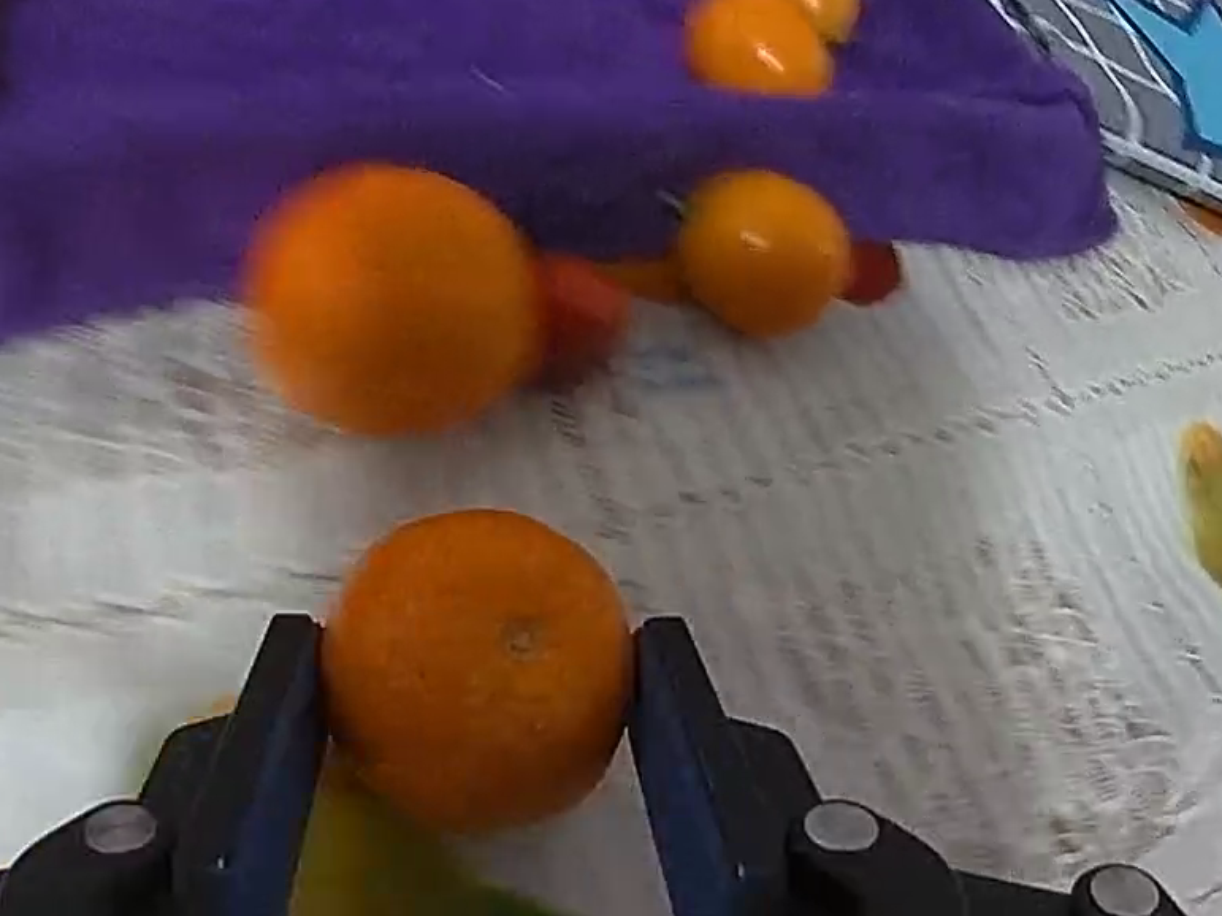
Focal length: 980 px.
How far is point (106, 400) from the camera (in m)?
0.151
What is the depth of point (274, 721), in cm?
9.4
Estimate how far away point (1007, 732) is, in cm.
15.3
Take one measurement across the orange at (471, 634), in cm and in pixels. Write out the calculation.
Actual size ≈ 3.8 cm
Opposite edges: (452, 514), (504, 828)
Apparent size = √((504 − 452)² + (828 − 514)²) = 318 px
